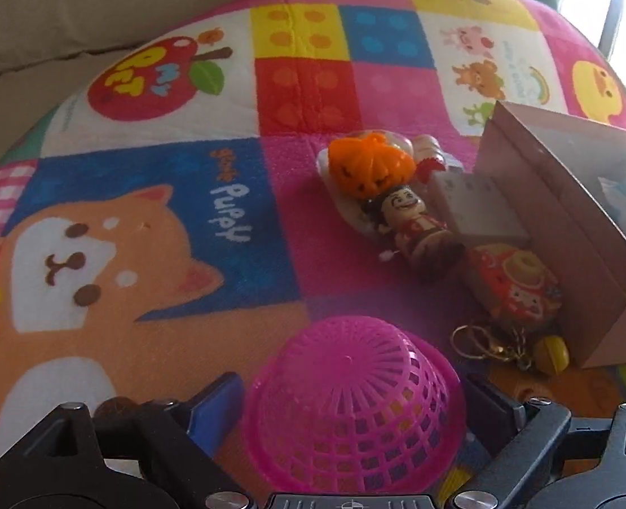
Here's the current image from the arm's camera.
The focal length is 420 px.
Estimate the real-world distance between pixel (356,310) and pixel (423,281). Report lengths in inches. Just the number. 1.8
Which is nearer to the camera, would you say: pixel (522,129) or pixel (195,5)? pixel (522,129)
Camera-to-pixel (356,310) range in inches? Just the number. 8.2
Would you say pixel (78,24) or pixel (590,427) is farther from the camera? pixel (78,24)
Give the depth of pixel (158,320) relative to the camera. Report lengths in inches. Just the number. 7.8
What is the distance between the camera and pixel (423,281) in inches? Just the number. 8.9
